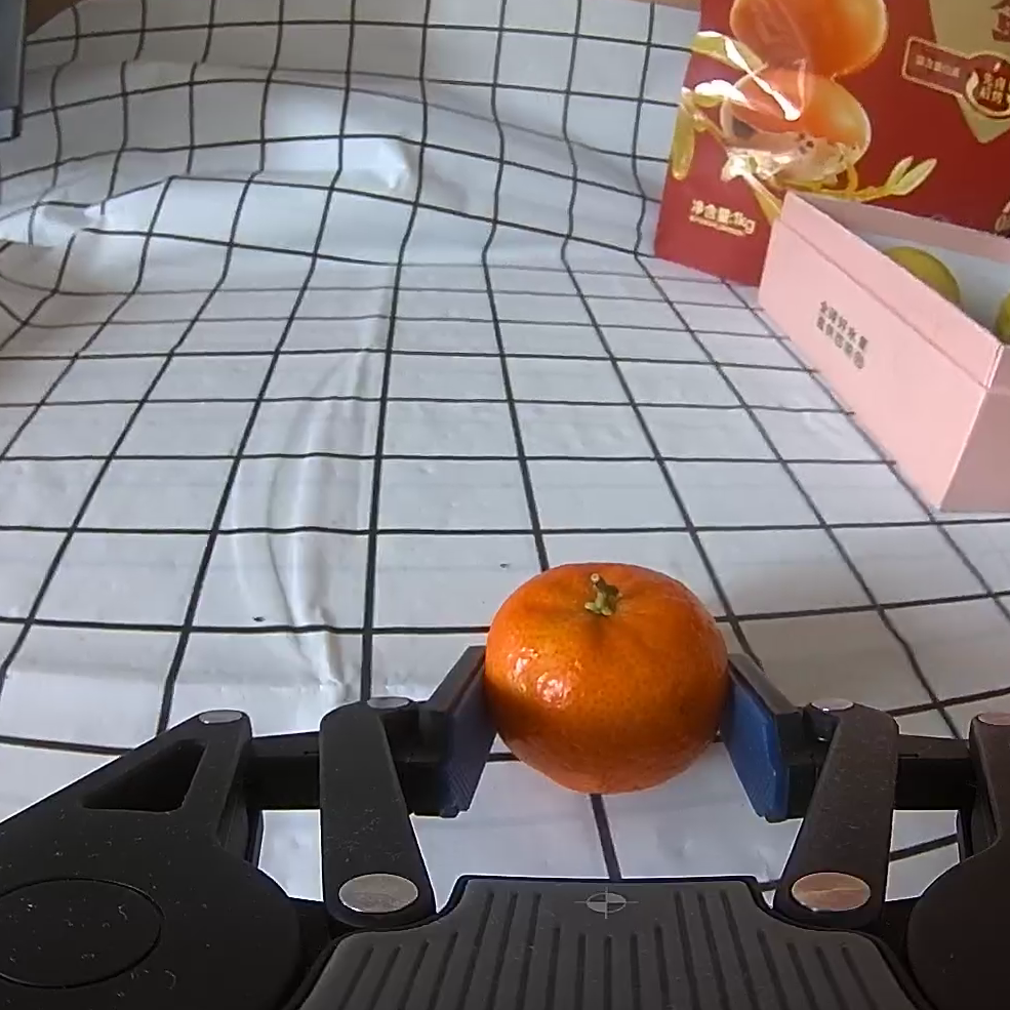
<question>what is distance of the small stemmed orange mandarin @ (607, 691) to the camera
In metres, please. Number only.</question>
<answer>0.125</answer>
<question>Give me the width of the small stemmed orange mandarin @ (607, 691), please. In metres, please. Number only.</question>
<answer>0.044</answer>
